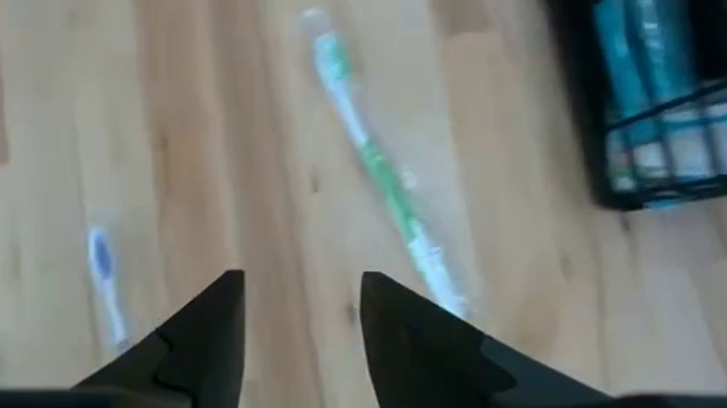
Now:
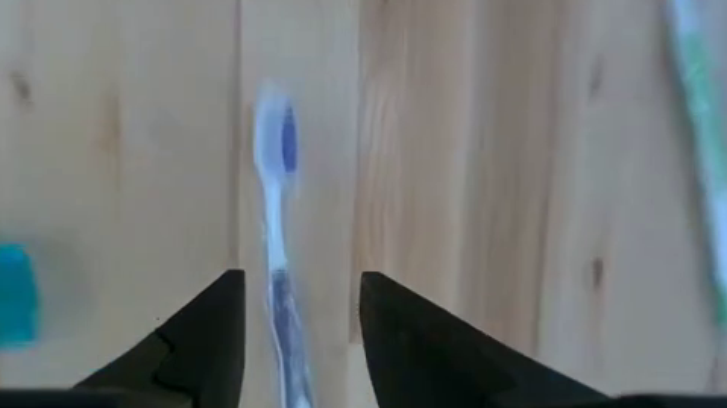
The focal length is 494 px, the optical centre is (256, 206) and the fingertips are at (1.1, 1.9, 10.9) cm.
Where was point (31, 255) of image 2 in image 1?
out of view
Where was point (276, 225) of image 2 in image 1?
[113, 310]
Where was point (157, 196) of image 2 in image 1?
[42, 304]
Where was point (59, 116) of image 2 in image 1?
out of view
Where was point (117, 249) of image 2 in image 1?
[24, 341]
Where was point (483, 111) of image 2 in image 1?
[240, 211]
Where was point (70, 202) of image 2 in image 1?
out of view
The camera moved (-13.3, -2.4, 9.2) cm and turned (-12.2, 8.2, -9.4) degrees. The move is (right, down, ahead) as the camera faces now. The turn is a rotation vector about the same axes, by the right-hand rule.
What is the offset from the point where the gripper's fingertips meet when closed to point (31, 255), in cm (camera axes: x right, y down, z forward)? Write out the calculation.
Same point in image 1: out of view, so can't triangulate
Depth by eye ≈ 18.3 cm
Right of the camera = (x - centre x) * depth / focal length = (31 - 256) * 18.3 / 494 = -8.3 cm
Down from the camera = (y - centre y) * depth / focal length = (255 - 206) * 18.3 / 494 = 1.8 cm
Offset = (right, down, depth) - fingertips = (-8.3, 1.8, 18.3) - (1.1, 1.9, 10.9) = (-9.4, -0.1, 7.4) cm
Between the fingers? no
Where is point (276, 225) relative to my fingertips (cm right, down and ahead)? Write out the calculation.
Same point in image 1: (113, 310)
Lens distortion: small
Corrected for the turn = (113, 310) rotated by (12.2, -8.2, 9.4) degrees = (29, 175)
Parallax in x = 29 - 276 = -247 px
Pixels from centre = 29 - 256 = -227 px
Depth = (focal length * move right - pixels from centre * move ahead) / parallax = (494 * (-13.3) - (-227) * 9.2) / (-247) = (-6570.2 - (-2088.4)) / (-247) = -4481.8 / (-247) = 18.1 cm
Right of the camera = (x - centre x) * depth / focal length = (276 - 256) * 18.1 / 494 = 0.7 cm
Down from the camera = (y - centre y) * depth / focal length = (225 - 206) * 18.1 / 494 = 0.7 cm
Offset = (right, down, depth) - fingertips = (0.7, 0.7, 18.1) - (1.1, 1.9, 10.9) = (-0.4, -1.2, 7.2) cm
Between the fingers? no
